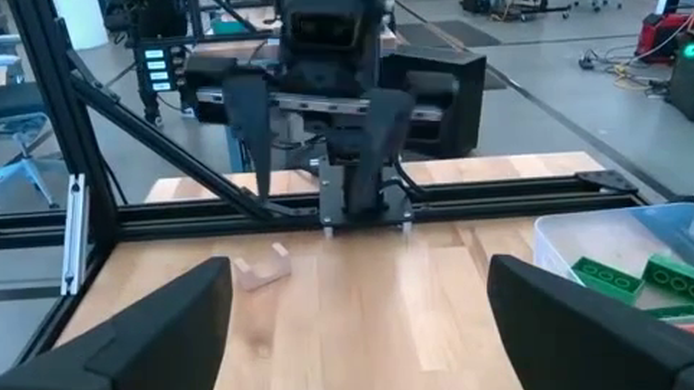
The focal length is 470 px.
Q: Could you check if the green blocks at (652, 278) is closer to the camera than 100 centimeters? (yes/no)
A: yes
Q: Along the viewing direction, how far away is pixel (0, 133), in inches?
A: Maybe 83 inches.
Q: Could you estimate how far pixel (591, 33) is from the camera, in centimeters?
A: It's roughly 493 centimeters from the lens.
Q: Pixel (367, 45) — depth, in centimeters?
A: Approximately 32 centimeters.
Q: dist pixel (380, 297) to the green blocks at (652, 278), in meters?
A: ~0.28 meters
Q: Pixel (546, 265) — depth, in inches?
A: Estimated at 19 inches.
